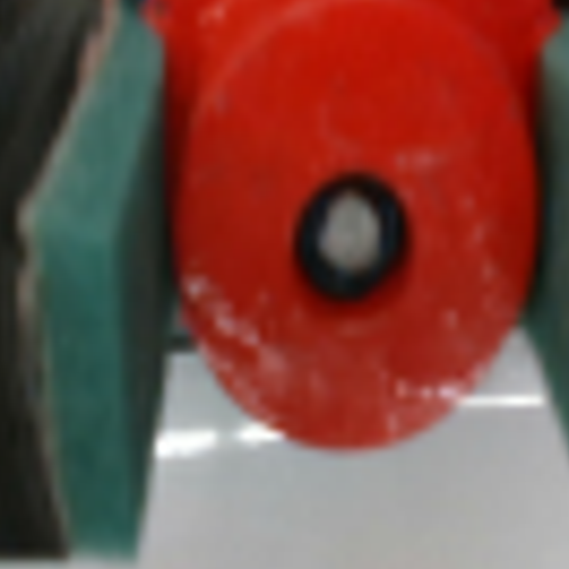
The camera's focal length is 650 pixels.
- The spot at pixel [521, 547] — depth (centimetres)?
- About 39.2 cm.
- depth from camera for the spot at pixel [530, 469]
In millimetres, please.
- 375 mm, roughly.
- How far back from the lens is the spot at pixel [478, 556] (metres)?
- 0.393 m.
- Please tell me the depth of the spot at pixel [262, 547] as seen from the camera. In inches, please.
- Its depth is about 15.4 in.
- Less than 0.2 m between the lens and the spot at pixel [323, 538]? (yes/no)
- No
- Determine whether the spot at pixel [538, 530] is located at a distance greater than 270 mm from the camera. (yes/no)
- Yes
